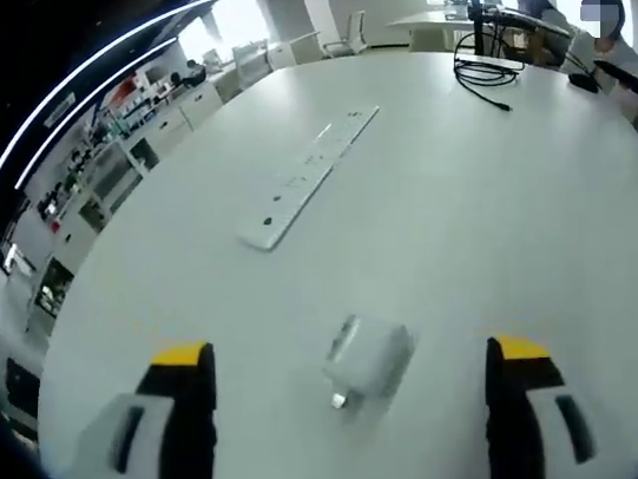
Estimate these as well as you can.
Camera-to-spot at (x=238, y=139) range?
18.1 inches.

What is the true 3D distance from the spot at (x=486, y=273) to the spot at (x=238, y=139)?
18.9 inches.

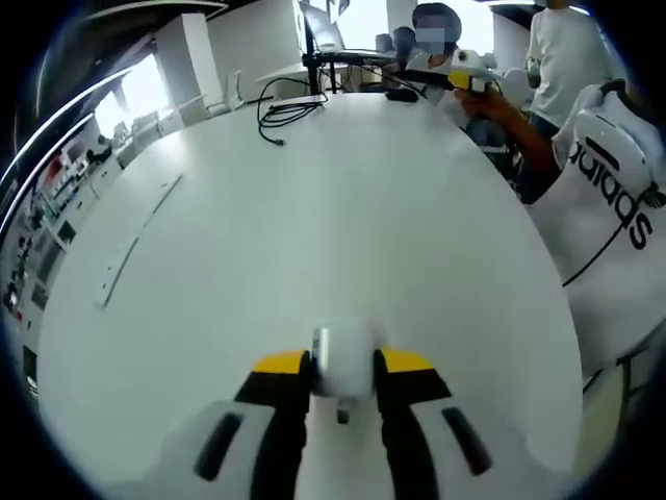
Camera-to-spot at (x=284, y=90) range?
69.4 inches.

What is the true 3D distance from the spot at (x=307, y=177) to the spot at (x=189, y=176)?
10.0 inches.

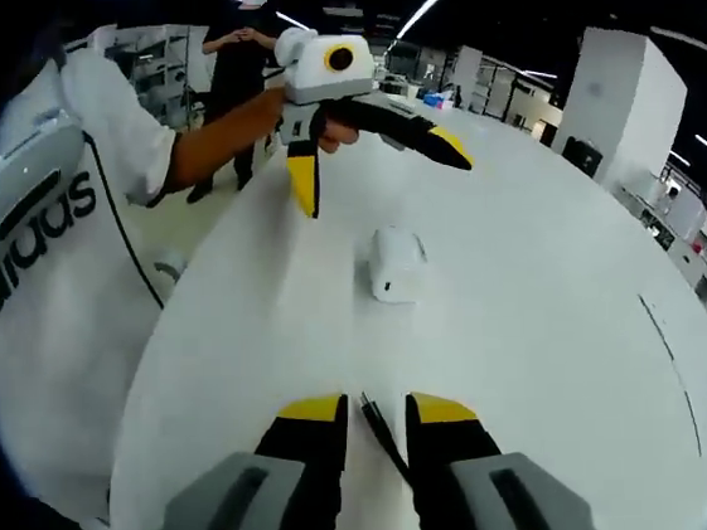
Camera-to-spot at (x=512, y=204) range?
14.1 inches.

What is the true 3D distance from the spot at (x=362, y=202) to the spot at (x=318, y=61)?
6.5 inches.

